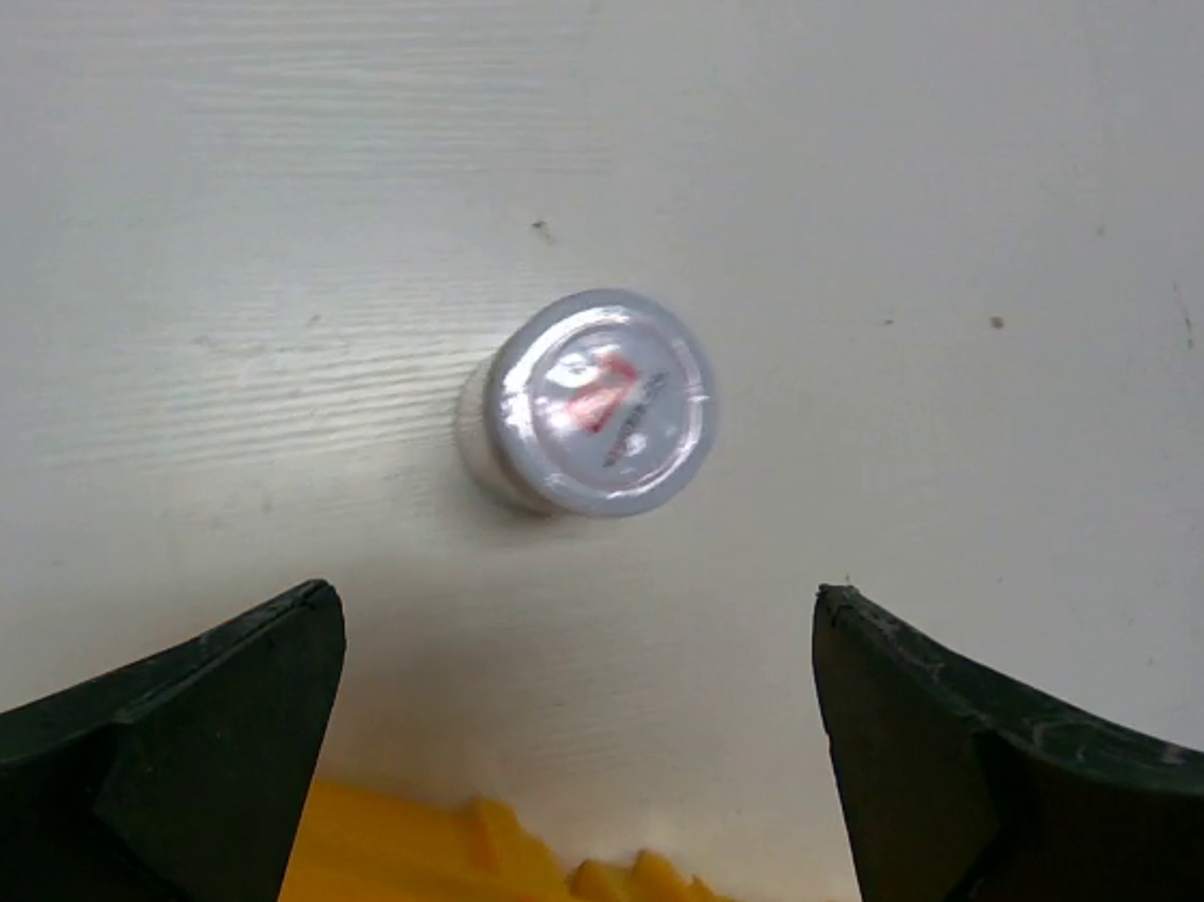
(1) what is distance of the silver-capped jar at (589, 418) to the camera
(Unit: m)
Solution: 0.224
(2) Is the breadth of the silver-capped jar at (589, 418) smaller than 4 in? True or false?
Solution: True
